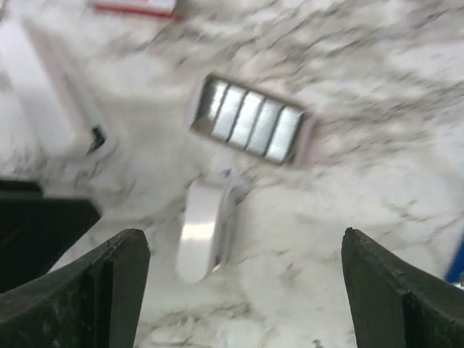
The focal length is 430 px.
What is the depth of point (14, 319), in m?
0.074
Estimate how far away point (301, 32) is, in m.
0.282
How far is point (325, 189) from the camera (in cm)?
29.0
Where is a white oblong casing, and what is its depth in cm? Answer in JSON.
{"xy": [210, 201], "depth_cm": 27.4}
